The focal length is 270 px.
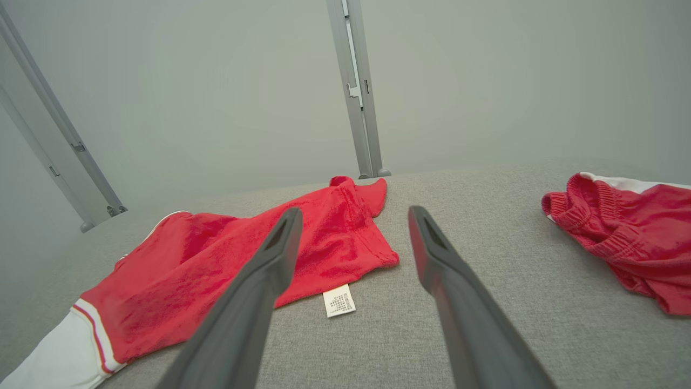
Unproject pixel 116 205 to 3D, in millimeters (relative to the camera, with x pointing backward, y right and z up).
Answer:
(-1043, -910, -52)

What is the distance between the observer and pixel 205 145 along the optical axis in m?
0.865

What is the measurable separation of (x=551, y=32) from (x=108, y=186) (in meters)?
1.497

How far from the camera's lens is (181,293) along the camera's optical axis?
264 mm

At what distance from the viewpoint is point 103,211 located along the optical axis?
101.6 centimetres

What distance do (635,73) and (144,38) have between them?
50.39 inches

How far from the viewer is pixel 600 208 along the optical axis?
9.79 inches

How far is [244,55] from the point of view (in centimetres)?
71.8

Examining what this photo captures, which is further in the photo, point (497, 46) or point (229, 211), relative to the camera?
point (497, 46)

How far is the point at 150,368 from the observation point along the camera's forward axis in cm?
23.0

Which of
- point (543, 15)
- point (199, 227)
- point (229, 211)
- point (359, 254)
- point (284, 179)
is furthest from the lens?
point (284, 179)

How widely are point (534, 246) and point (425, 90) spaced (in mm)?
546

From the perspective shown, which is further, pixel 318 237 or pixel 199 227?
pixel 199 227

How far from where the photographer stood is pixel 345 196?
34.8 cm

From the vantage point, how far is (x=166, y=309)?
25.7 cm

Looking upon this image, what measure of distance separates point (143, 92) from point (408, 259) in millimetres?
945

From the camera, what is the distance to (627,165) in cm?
39.5

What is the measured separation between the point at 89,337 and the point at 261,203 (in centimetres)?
27.6

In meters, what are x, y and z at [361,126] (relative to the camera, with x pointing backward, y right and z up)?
(-0.769, 0.050, 0.190)

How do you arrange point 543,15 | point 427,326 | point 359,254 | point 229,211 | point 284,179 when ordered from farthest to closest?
point 284,179, point 543,15, point 229,211, point 359,254, point 427,326

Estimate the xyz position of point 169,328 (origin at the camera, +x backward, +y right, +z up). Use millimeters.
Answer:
(-246, -164, -128)

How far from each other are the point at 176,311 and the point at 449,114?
72.4cm

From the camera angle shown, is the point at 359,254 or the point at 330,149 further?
the point at 330,149
